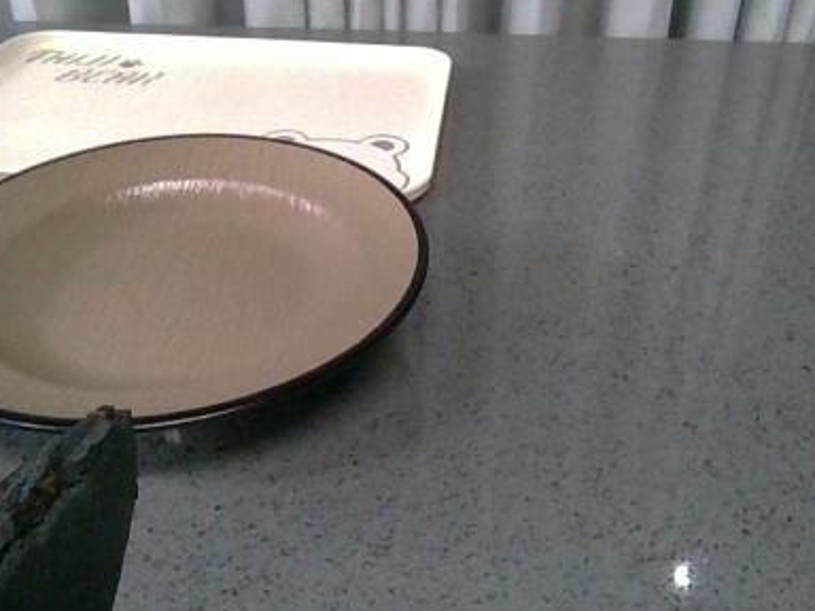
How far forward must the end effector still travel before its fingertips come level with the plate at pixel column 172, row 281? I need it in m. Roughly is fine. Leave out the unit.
0.26
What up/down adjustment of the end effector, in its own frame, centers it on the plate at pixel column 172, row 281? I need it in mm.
down by 143
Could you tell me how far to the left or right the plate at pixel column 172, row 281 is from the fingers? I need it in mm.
left by 112
